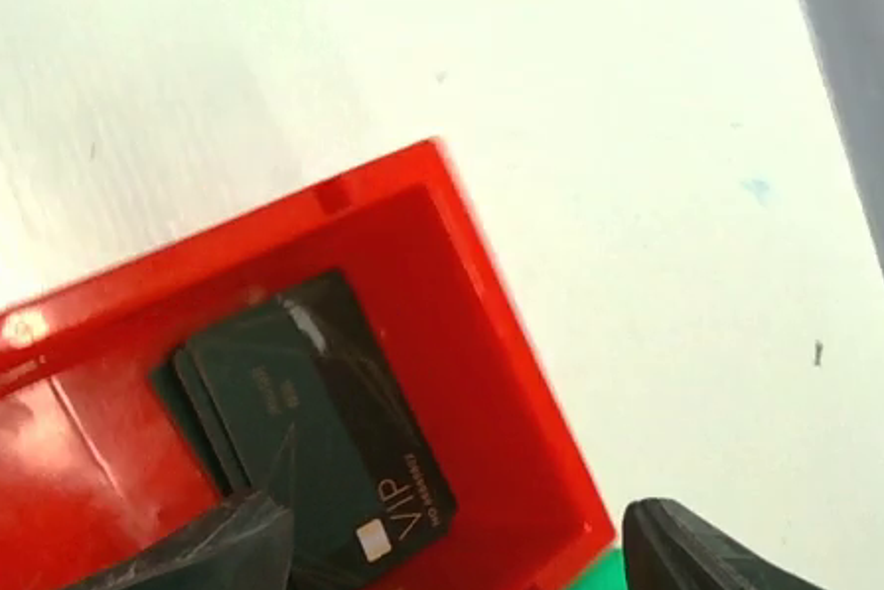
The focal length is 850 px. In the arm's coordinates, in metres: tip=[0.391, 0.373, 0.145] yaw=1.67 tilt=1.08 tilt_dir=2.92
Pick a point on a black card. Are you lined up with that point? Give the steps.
Black card: pixel (320, 439)
Where the gripper would land if it went straight down: (238, 508)
Offset right in the picture ≈ 0.019 m
Offset up in the picture ≈ 0.020 m
Picture right, in the arm's axes = (cos(yaw), sin(yaw)) = (cos(1.67), sin(1.67)) = (-0.099, 0.995)
Picture up, in the arm's axes = (-sin(yaw), cos(yaw)) = (-0.995, -0.099)
Move = offset right · picture right + offset up · picture up = 0.019 · (-0.099, 0.995) + 0.020 · (-0.995, -0.099) = (-0.022, 0.017) m
Target = tip + move = (0.391, 0.373) + (-0.022, 0.017) = (0.369, 0.390) m
Distance to move = √((-0.022)² + 0.017²) = 0.028 m
Lined up (within 0.02 m)? 0.028 ≥ 0.02, so no
